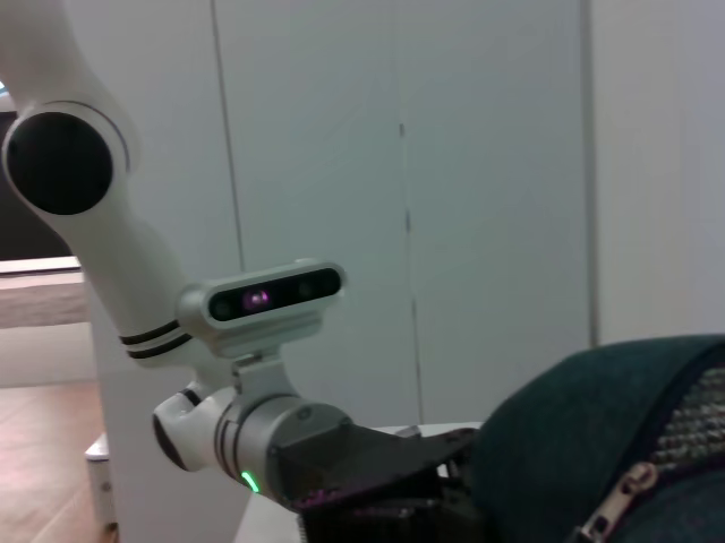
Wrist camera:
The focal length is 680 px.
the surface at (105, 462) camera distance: 1.8 m
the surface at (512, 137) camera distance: 1.2 m
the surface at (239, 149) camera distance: 1.2 m
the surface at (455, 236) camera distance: 1.2 m
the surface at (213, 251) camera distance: 1.2 m
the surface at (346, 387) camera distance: 1.3 m
